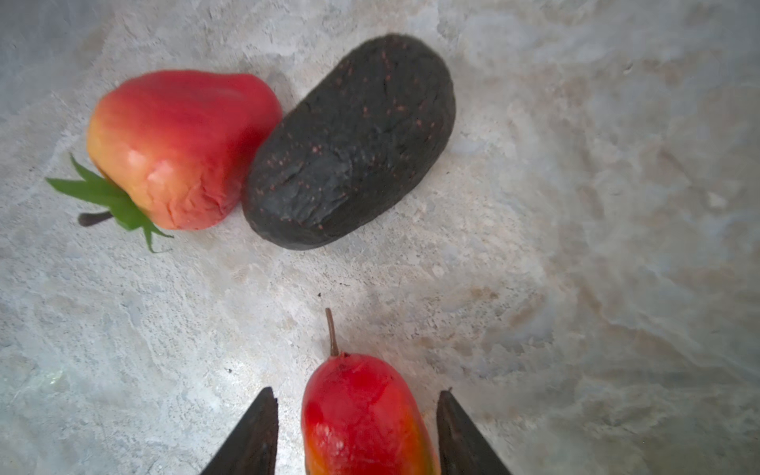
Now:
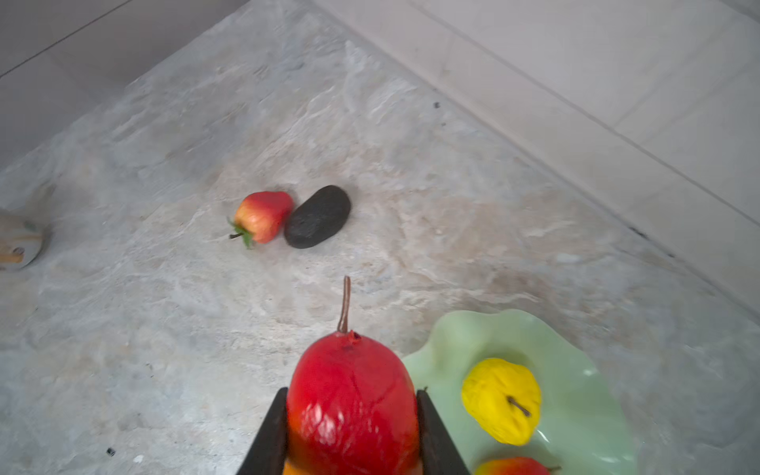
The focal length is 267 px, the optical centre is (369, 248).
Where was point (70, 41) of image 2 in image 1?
out of view
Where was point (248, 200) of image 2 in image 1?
[116, 97]
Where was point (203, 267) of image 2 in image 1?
[82, 279]
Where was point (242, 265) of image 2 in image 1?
[165, 278]
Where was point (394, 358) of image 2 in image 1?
moved
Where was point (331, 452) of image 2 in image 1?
on the gripper
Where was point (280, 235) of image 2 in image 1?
[252, 202]
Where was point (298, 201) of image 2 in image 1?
[295, 105]
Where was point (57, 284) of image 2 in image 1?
out of view
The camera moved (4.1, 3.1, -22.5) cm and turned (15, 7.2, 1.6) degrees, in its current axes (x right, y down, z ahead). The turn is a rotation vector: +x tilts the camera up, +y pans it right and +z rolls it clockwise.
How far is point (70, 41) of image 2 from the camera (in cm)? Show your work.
Match in image 1: out of view, so can't triangulate
Depth by eye ≈ 40.3 cm
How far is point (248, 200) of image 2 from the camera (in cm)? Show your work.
Match in image 1: (116, 97)
Lens distortion: small, but non-square pixels can throw off triangulation
Depth by eye ≈ 31.8 cm
